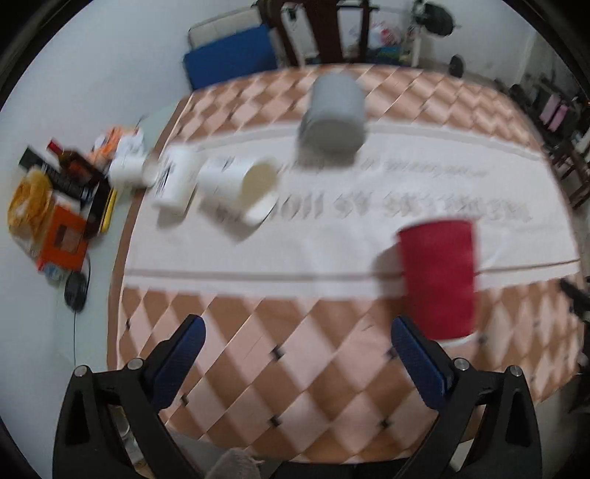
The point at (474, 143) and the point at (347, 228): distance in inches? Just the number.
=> 11.3
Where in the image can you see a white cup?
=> (239, 188)
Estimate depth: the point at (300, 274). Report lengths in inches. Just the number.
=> 9.6
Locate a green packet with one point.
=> not in the image
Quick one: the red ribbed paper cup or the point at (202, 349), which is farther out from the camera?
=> point at (202, 349)
